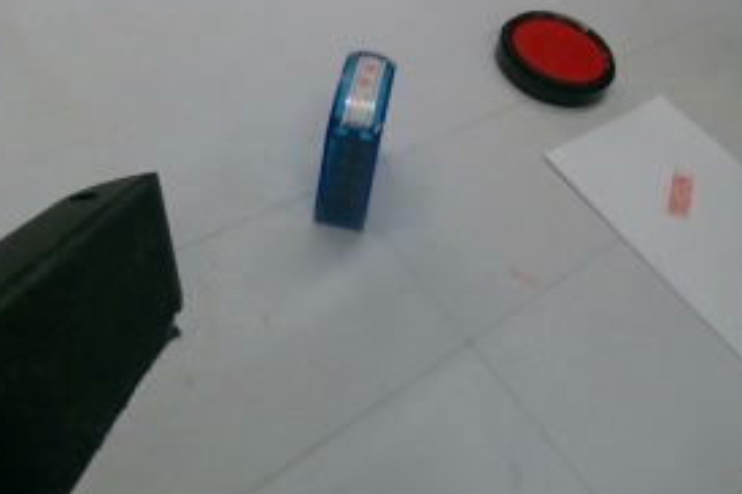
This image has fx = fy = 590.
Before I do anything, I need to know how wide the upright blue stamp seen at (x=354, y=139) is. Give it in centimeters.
1.8 centimeters.

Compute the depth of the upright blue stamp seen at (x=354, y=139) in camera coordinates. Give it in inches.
8.4 inches.

